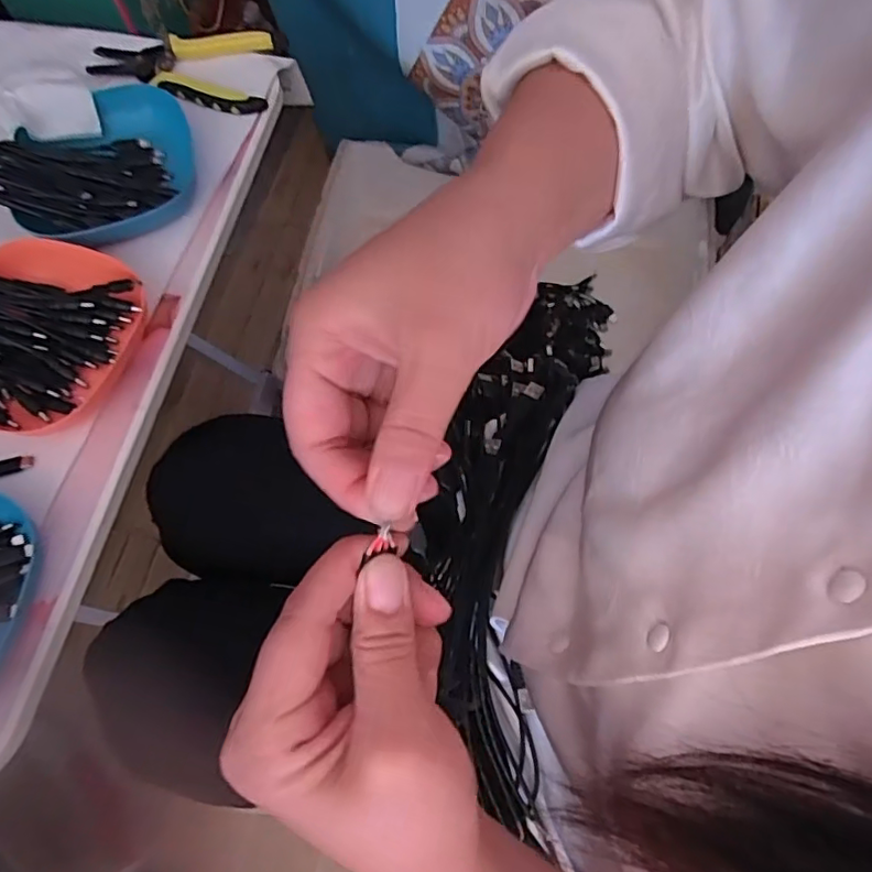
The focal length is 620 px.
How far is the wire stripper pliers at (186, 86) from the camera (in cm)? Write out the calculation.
Edge pixels: (94, 49), (273, 51)
Physical size parallel to the image plane: about 15.6 cm
Size in pixels = sqrt((273 - 94)^2 + (51 - 49)^2) = 179 px
Depth = focal length * physical size / size in pixels = 620 * 15.6 / 179 = 54.0 cm
